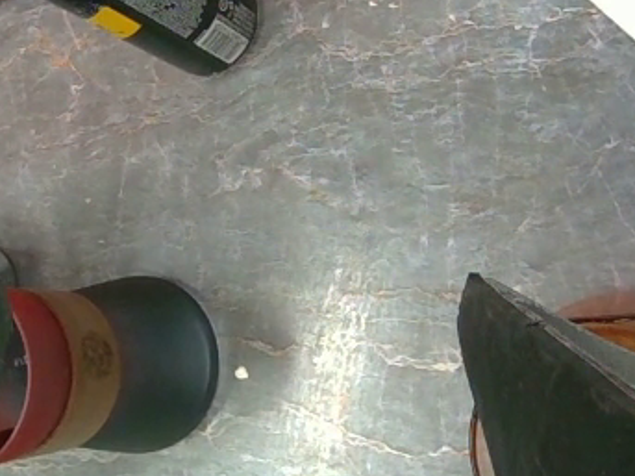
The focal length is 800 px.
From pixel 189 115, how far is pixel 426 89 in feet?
0.425

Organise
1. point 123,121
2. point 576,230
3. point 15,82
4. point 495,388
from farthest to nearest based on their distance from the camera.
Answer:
1. point 15,82
2. point 123,121
3. point 576,230
4. point 495,388

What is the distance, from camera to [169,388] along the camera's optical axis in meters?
0.370

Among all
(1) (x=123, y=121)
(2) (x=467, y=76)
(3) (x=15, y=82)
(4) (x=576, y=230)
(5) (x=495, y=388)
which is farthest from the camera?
(3) (x=15, y=82)

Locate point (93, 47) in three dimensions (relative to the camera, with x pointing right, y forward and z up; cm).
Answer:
(-13.3, 45.7, 11.3)

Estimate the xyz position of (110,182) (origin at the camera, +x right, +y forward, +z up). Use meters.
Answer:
(-0.118, 0.442, 0.031)

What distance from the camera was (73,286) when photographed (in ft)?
1.460

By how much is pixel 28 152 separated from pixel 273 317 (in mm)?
190

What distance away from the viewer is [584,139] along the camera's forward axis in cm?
35.0

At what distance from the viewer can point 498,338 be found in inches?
5.23

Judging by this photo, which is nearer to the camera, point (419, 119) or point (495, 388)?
point (495, 388)

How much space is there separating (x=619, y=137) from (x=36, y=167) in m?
0.318

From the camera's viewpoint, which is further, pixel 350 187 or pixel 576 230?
pixel 350 187

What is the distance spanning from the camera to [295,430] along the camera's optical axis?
38.6 centimetres

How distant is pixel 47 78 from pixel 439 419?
0.299 meters

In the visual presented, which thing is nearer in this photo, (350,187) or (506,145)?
(506,145)

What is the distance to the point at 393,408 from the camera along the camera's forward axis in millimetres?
370

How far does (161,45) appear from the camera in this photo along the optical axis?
367mm

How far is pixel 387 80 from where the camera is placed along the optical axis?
385mm

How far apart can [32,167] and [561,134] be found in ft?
0.977

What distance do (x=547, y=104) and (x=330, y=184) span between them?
0.105 metres

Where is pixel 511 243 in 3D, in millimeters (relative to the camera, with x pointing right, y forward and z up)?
(83, 357, -2)

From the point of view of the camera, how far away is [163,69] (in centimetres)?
43.6
